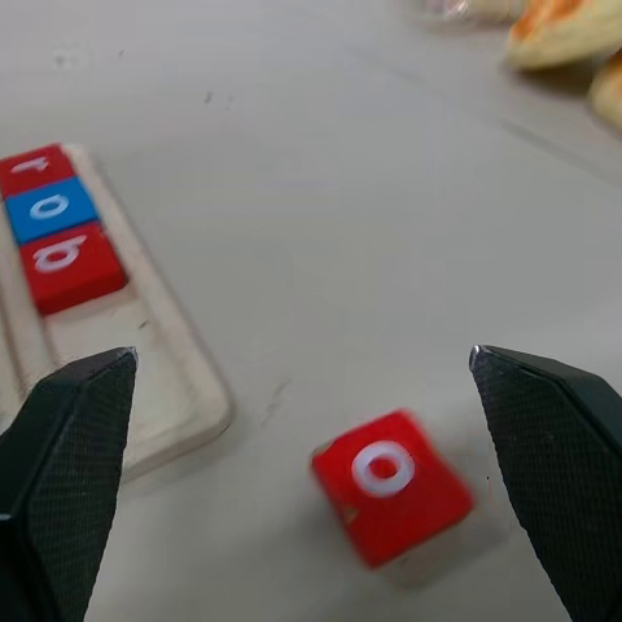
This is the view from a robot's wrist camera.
If this photo were flipped upside down, would the red block at (x=394, y=493) appear above the blue tile at (x=51, y=207)?

yes

In top-left-origin pixel coordinates, is the y of the blue tile at (x=51, y=207) minus the y of the red block at (x=394, y=493) positive or negative?

negative

If an ultrasonic sensor beside the lens pinged both, which echo would return first: the blue tile at (x=51, y=207) or the red block at (x=394, y=493)?

the red block

Turn this photo 90° to the right: does the red tile at (x=25, y=171) end up below or above the red block at (x=394, y=493)?

above

If a robot correctly reported which side of the red block at (x=394, y=493) the blue tile at (x=51, y=207) is on, what did it report, right or left?

left

In a depth map where nearer surfaces are rendered brighter, which of the red tile at (x=25, y=171) or the red block at (x=394, y=493) would appear brighter?

the red block

